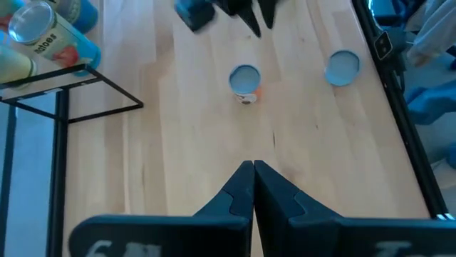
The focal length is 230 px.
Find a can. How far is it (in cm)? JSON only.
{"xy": [40, 29], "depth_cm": 32.0}
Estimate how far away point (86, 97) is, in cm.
57.3
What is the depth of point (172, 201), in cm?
47.2
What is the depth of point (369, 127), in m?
0.442
